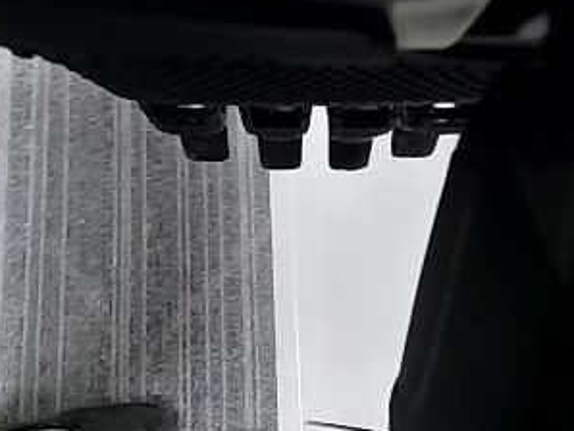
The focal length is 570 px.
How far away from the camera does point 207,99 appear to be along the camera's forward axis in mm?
79

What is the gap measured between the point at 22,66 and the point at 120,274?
248 millimetres

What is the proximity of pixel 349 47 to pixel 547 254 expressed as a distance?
27 mm

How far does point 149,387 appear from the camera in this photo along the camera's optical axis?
0.59 metres

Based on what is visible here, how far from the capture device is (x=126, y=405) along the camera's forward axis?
577mm

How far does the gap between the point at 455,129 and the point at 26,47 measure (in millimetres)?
72

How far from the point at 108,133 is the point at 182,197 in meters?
0.10

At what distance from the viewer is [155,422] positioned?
56.9 cm

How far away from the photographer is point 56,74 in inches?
25.69

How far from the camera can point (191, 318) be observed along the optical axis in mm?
620

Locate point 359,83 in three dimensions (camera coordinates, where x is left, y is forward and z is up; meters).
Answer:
(-0.009, 0.068, 0.015)

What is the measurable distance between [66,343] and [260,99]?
57.0 centimetres

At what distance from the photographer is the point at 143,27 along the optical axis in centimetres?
5.8

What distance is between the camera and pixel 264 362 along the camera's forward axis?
62.6 cm

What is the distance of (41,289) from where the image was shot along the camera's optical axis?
0.59 metres

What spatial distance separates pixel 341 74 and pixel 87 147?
618 mm

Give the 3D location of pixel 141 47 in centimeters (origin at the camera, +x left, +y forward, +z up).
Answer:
(1.5, 6.2, 1.7)

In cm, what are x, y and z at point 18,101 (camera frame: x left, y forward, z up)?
(28.3, 63.6, 12.0)
